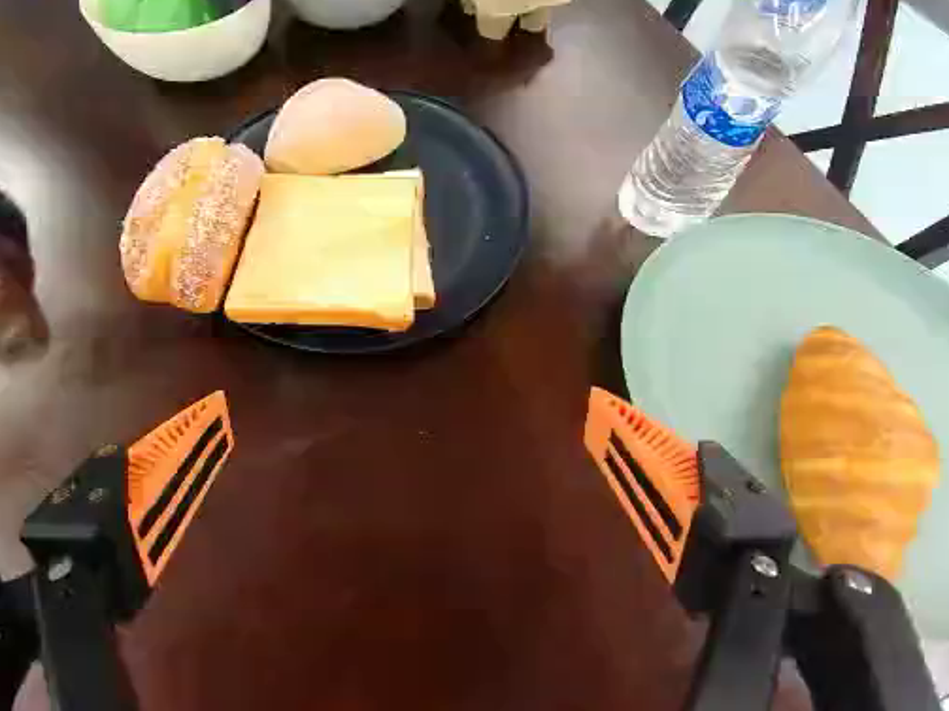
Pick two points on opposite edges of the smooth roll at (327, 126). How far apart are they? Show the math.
Real span: about 10.2 cm
Edge pixels: (272, 126), (406, 126)
Span in the image = 406 - 272 = 134 px
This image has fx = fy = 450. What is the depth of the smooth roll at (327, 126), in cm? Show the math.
Depth = focal length * real span / span in the image = 450 * 10.2 / 134 = 34.3 cm
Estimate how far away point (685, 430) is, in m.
0.251
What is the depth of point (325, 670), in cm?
20.3
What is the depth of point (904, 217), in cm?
127.5
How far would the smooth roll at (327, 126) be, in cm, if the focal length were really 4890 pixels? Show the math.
Depth = focal length * real span / span in the image = 4890 * 10.2 / 134 = 372.2 cm
